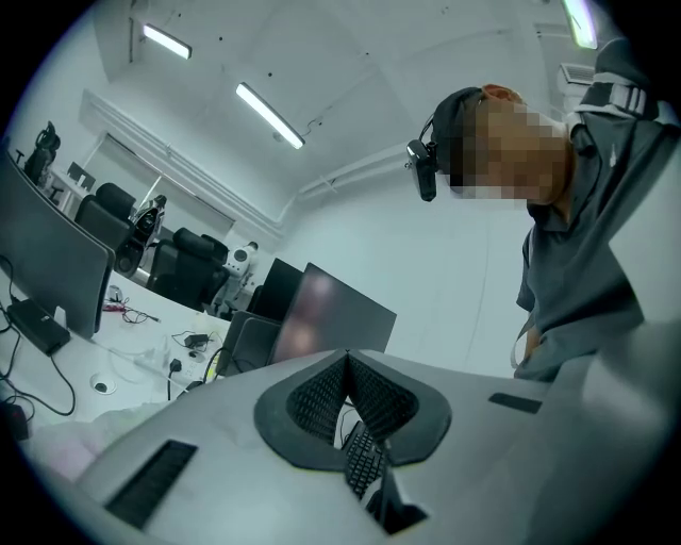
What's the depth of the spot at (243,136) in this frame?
1.97 m

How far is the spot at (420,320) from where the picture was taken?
1.08 m

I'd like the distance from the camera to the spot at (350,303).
0.53 m

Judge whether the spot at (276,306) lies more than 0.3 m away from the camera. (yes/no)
yes

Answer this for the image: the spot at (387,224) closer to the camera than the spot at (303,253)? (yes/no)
yes

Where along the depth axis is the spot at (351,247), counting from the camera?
1.87 m

